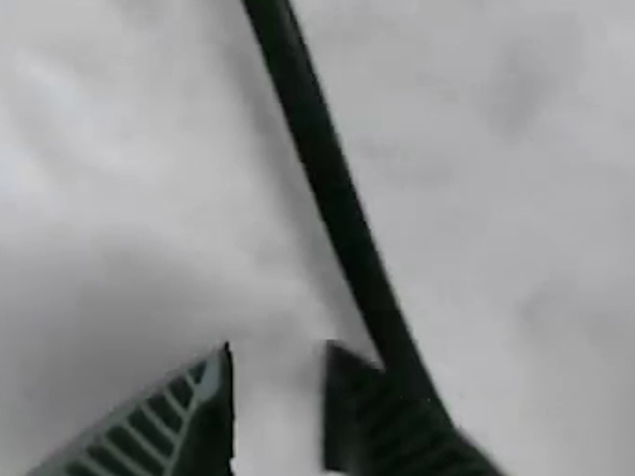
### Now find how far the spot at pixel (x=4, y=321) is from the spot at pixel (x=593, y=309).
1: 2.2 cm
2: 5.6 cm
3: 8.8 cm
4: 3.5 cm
3

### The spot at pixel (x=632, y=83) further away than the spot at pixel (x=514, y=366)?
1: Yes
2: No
2

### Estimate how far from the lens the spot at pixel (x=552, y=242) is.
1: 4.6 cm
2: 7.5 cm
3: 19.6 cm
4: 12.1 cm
4

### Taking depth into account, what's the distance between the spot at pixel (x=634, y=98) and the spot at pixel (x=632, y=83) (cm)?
0.2 cm

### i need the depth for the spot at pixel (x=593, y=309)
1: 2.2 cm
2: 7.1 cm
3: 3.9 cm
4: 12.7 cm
4

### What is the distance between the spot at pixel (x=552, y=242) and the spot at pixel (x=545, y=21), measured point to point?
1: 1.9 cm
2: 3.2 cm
2

